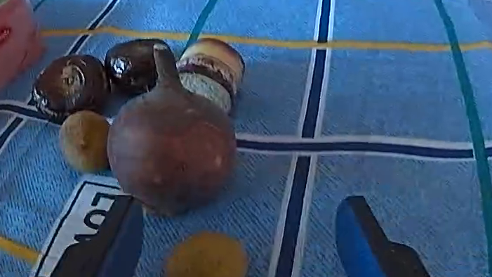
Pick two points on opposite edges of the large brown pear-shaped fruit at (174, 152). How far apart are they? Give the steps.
True span ≈ 4.8 cm
Endpoints: (130, 101), (214, 198)
Apparent span = √((214 − 130)² + (198 − 101)²) = 128 px
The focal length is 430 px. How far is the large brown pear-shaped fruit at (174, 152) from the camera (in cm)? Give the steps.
Depth = focal length × true span / apparent span = 430 × 4.8 / 128 = 16.1 cm
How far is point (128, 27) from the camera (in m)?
0.276
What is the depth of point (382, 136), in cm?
18.2
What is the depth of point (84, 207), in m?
0.172
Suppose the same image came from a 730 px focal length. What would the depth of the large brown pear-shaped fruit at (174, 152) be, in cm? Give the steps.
Depth = focal length × true span / apparent span = 730 × 4.8 / 128 = 27.4 cm
